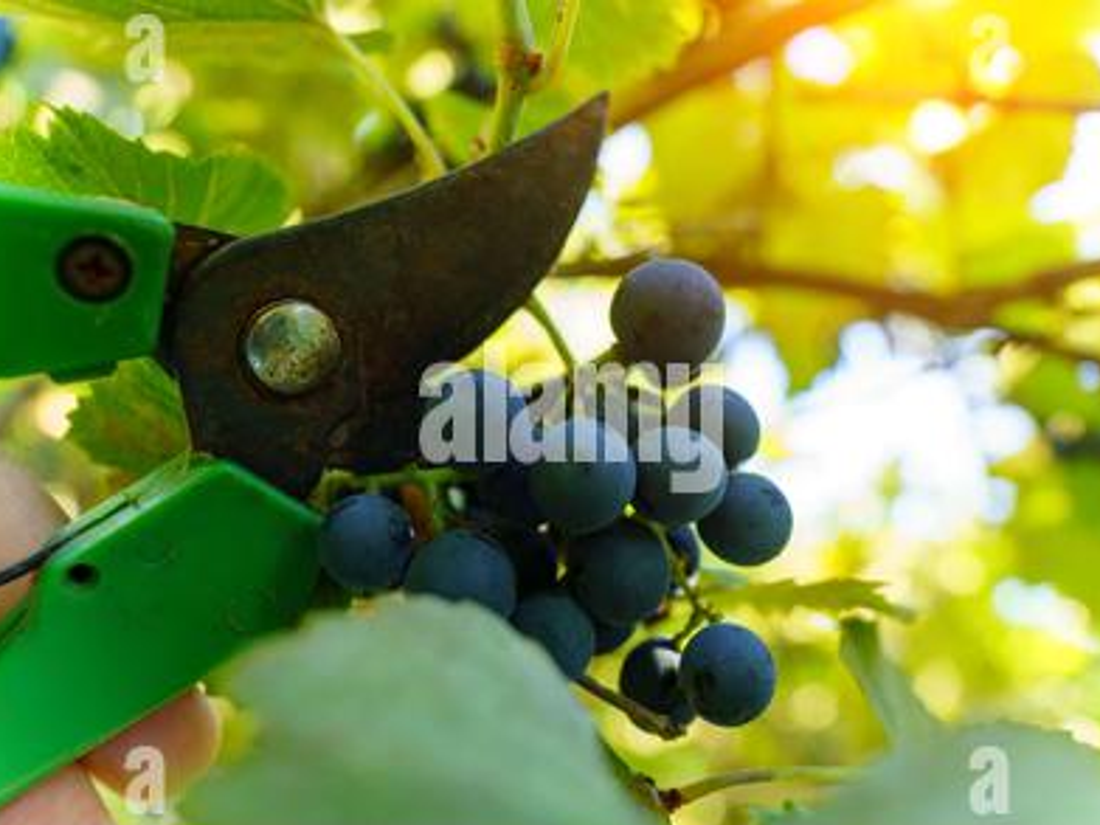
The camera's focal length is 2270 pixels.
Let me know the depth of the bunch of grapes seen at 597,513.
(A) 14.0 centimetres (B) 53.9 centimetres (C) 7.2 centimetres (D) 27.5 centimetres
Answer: D
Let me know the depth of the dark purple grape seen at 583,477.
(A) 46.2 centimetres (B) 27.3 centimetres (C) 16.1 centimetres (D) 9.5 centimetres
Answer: B
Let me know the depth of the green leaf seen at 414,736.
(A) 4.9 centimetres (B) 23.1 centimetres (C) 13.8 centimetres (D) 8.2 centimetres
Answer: B
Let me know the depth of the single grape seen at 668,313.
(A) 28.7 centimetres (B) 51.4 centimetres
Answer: A
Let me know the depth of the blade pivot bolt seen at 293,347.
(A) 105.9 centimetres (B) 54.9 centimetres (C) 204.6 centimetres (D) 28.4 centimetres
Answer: D
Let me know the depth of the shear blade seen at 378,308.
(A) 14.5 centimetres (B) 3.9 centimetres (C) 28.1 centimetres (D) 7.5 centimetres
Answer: C
